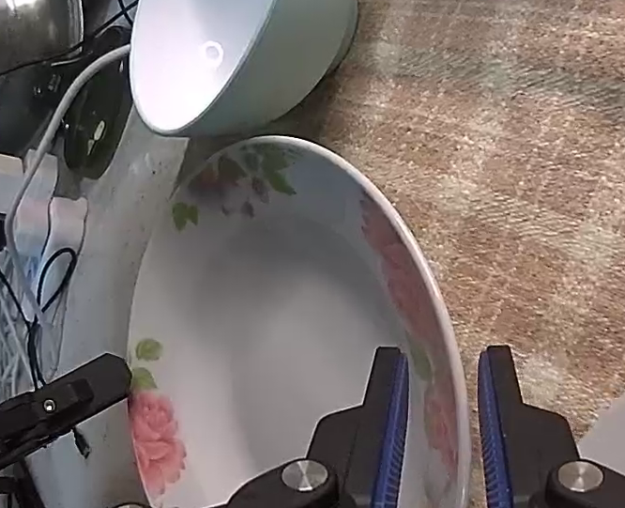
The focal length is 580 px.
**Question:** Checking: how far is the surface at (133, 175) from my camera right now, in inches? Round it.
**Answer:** 16 in

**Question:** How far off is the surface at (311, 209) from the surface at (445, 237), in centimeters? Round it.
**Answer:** 4 cm

